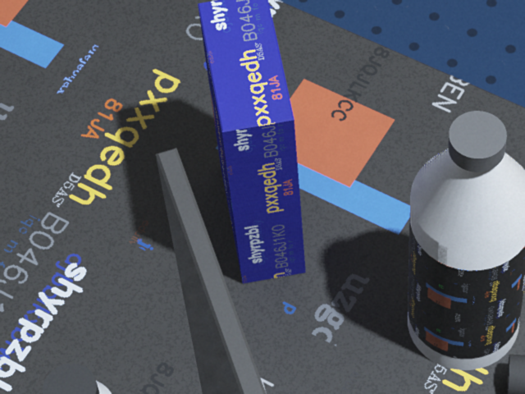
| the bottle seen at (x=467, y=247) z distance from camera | 969 mm |
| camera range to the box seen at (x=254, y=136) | 996 mm |
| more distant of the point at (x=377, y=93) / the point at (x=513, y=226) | the point at (x=377, y=93) |
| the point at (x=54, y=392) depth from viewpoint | 986 mm |
